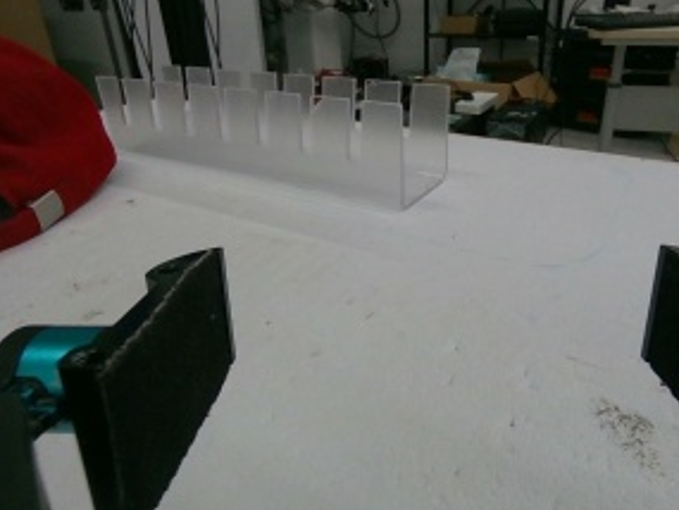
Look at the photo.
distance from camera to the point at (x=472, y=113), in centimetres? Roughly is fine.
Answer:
That's 164 centimetres.
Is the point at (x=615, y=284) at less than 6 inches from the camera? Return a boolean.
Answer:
false
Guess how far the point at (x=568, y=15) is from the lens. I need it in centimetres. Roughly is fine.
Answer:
Around 286 centimetres.
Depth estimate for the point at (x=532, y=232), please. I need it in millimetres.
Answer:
Maybe 291 millimetres.
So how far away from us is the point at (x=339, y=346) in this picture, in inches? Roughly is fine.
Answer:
It's 8 inches away.
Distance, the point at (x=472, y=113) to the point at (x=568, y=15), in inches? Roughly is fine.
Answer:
That's roughly 69 inches.
